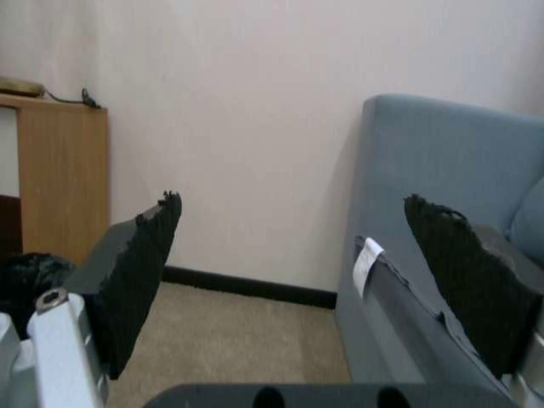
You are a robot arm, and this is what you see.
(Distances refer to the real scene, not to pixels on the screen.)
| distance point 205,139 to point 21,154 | 47.1 cm |
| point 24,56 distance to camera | 90.2 cm |
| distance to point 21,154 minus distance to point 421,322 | 21.0 cm |
